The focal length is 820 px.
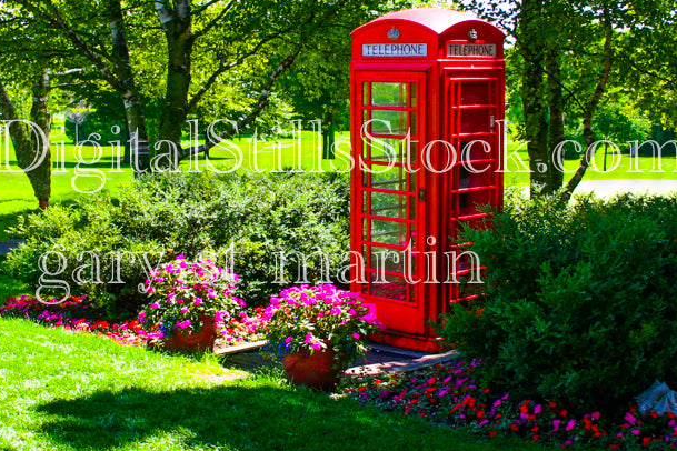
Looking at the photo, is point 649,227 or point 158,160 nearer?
point 649,227

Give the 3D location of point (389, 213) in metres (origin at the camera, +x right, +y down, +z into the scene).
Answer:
(0.56, -0.13, 9.11)

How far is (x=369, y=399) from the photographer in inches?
287

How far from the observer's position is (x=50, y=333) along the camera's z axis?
907 cm

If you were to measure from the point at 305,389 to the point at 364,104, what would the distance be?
3.28 m

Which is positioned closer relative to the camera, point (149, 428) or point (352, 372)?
point (149, 428)

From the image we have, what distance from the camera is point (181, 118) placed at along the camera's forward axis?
15.5m

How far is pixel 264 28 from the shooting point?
14739 mm

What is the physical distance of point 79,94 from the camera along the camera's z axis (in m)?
26.2

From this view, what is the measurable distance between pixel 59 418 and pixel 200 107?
1573 cm

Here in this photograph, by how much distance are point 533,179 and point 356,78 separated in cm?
643

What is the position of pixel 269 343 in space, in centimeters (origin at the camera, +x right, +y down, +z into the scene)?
(-65, 111, 773)

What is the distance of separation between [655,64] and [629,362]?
7.74 meters

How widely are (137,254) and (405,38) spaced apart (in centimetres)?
412

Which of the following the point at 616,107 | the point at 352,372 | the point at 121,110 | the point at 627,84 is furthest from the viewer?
the point at 121,110

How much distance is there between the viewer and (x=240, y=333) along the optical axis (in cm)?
941

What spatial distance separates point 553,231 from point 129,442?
3.81 metres

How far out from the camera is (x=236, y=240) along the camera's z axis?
1045 cm

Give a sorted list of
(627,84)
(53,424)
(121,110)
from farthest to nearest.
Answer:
(121,110) → (627,84) → (53,424)

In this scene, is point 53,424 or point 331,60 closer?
point 53,424

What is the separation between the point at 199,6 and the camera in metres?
15.9

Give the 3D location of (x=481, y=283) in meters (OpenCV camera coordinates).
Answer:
(1.35, 0.55, 7.84)

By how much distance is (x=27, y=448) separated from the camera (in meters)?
5.56
